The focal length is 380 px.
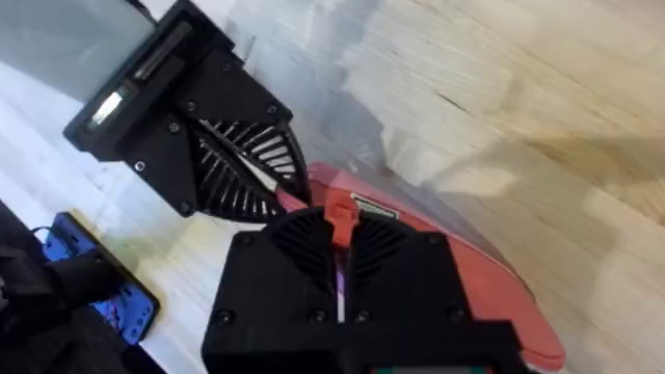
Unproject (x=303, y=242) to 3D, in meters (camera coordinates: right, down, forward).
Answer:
(-0.015, 0.027, 0.168)

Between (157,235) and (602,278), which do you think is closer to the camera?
(602,278)

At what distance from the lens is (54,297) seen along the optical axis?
40.4 cm

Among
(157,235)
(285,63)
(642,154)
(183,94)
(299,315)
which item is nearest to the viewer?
(299,315)

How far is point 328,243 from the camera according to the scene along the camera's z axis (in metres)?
0.171

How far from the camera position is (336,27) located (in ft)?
1.230

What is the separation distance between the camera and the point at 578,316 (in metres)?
0.314

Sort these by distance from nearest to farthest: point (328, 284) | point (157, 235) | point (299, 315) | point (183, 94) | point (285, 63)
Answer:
point (299, 315), point (328, 284), point (183, 94), point (285, 63), point (157, 235)

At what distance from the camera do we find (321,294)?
0.448 ft

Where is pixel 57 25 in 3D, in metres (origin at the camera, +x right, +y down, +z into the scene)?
(-0.127, -0.071, 0.172)

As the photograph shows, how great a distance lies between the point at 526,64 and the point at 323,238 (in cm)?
25.4

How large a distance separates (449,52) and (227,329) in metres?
0.303

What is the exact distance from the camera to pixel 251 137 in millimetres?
219

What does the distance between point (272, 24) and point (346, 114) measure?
0.127 meters

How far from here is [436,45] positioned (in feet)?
1.126

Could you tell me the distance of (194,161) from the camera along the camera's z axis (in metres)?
0.215

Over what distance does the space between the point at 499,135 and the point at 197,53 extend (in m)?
0.249

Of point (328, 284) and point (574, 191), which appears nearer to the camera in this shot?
point (328, 284)

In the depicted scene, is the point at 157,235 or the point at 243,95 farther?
the point at 157,235

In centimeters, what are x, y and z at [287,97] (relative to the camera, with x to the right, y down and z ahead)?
(-5.2, -8.8, 39.6)

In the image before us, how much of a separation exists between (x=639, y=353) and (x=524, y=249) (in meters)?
0.114

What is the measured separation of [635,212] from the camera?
0.297 m

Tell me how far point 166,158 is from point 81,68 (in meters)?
0.059
